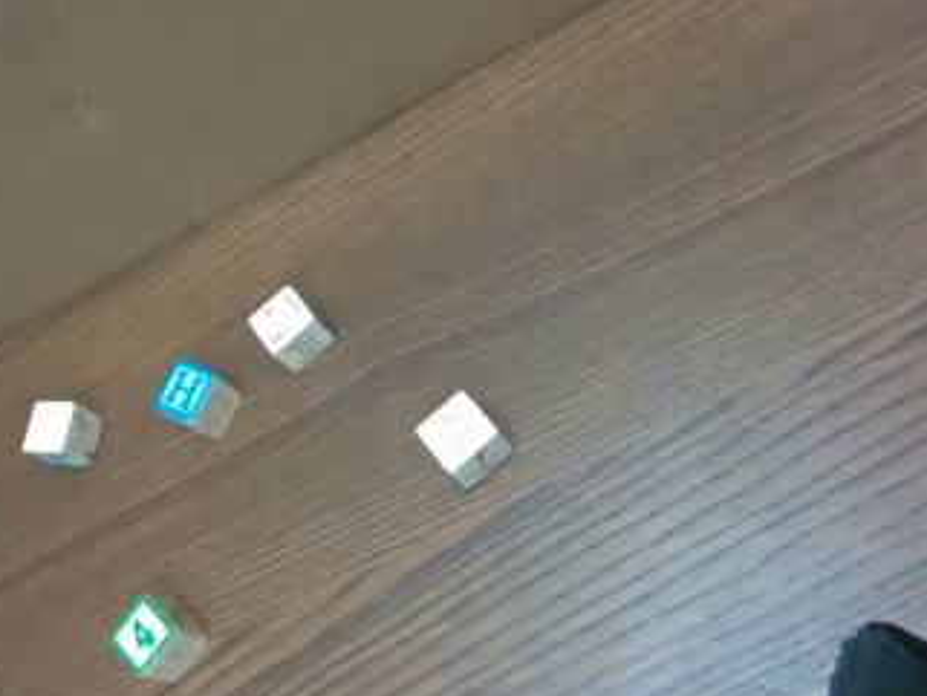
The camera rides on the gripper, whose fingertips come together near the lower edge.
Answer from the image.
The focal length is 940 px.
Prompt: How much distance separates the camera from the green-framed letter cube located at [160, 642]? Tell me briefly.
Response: Estimated at 449mm.

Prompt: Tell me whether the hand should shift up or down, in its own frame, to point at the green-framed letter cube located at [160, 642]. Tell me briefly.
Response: It's down in the gripper's frame.

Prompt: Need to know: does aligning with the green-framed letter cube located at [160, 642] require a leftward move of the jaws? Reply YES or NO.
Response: YES

